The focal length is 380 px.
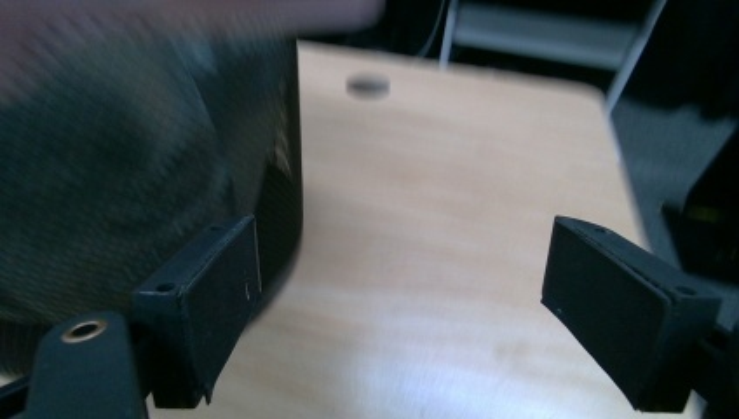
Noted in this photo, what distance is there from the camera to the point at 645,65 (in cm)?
164.4

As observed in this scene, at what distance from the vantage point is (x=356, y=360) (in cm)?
19.0

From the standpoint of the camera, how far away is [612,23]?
1479mm

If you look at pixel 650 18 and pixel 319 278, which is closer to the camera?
pixel 319 278

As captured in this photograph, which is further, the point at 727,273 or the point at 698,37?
the point at 698,37

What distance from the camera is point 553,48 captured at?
5.070 feet

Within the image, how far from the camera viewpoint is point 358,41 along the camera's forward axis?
6.722 ft

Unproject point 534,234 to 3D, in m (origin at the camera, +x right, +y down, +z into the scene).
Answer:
(0.113, 0.018, 0.259)

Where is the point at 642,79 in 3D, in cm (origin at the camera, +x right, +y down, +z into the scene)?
(122.5, -58.1, 168.4)

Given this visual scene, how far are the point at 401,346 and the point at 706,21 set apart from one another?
201.1 centimetres

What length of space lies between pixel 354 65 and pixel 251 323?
0.354m

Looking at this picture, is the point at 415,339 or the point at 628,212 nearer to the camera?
the point at 415,339

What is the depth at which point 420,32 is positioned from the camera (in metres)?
1.856

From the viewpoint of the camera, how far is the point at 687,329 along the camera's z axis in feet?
0.202

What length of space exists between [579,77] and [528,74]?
0.230 metres

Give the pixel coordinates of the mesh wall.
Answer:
(149, 175)

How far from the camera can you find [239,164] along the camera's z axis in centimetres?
15.8

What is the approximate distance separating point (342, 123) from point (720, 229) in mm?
1262
